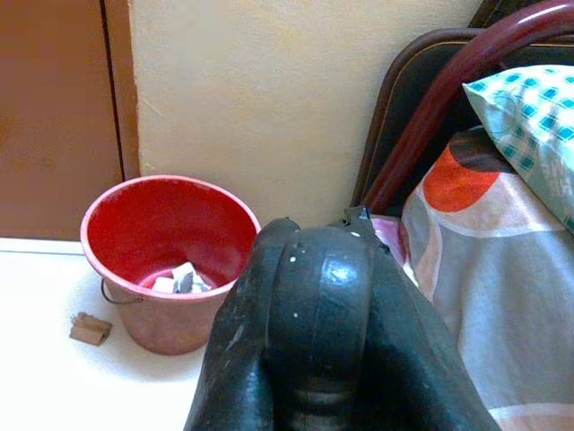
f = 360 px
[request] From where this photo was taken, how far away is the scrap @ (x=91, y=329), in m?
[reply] The scrap @ (x=91, y=329) has a depth from the camera of 0.719 metres.
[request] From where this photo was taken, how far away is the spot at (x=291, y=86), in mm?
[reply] From the viewpoint of this photo, the spot at (x=291, y=86) is 623 millimetres away.
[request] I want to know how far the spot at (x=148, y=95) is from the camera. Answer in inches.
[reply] The spot at (x=148, y=95) appears at a camera distance of 24.3 inches.
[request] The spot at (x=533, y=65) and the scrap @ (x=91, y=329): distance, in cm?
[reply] Measured point to point, the spot at (x=533, y=65) and the scrap @ (x=91, y=329) are 85.9 centimetres apart.
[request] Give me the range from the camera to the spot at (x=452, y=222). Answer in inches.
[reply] The spot at (x=452, y=222) is at a depth of 20.2 inches.
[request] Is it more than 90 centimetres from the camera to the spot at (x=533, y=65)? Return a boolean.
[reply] False
